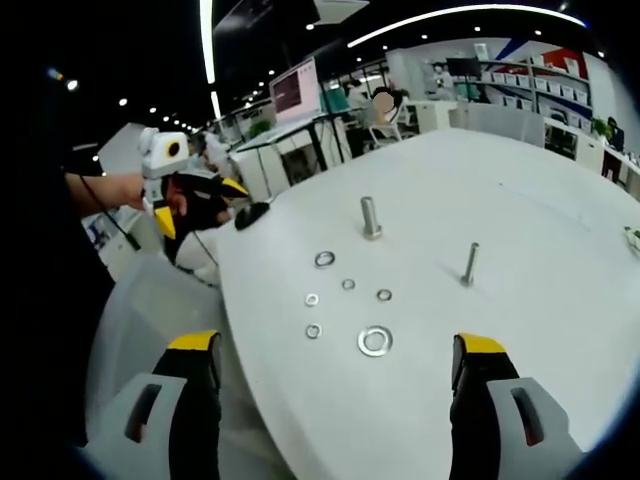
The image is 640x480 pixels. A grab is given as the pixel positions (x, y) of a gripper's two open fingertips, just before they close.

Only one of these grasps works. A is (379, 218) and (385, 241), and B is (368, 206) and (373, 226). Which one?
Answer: B

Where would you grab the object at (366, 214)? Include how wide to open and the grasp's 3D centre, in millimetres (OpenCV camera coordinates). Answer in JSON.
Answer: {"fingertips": [[356, 218], [382, 213]], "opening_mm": 40, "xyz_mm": [62, -42, 313]}

